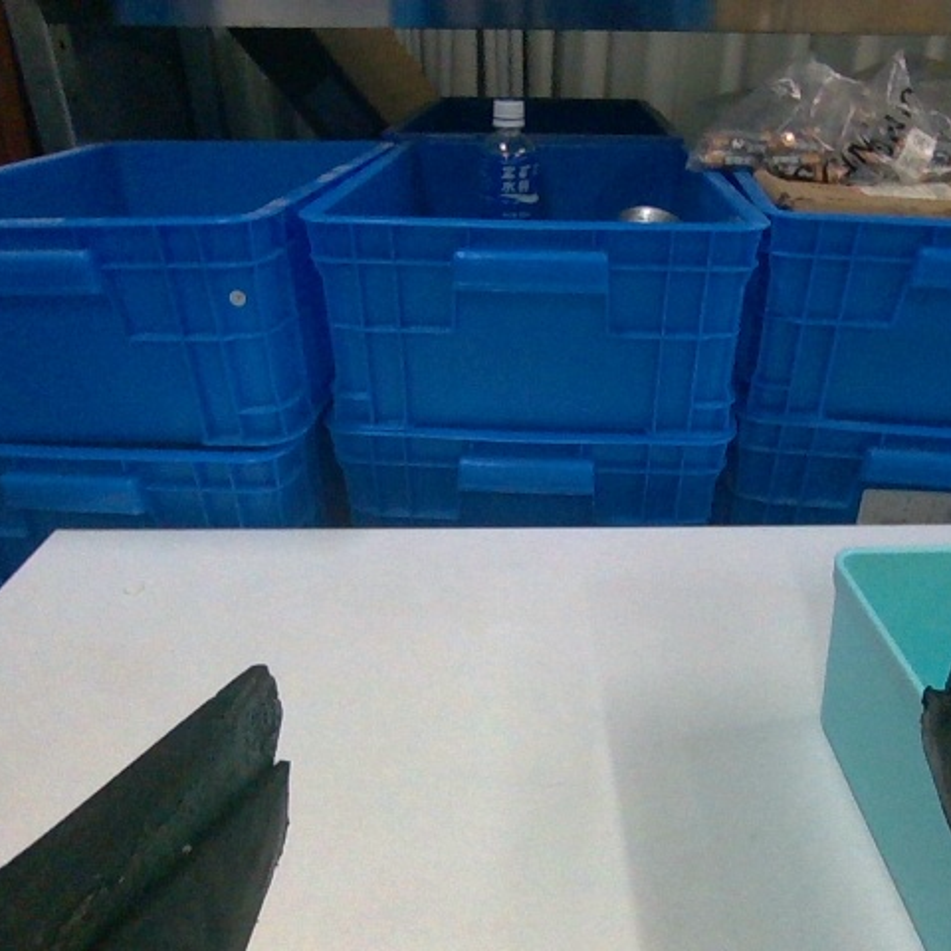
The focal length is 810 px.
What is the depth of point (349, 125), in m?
1.294
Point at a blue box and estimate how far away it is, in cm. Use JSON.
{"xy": [575, 321], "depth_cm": 56.1}
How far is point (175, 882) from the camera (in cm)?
7.5
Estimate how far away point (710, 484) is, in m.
0.629
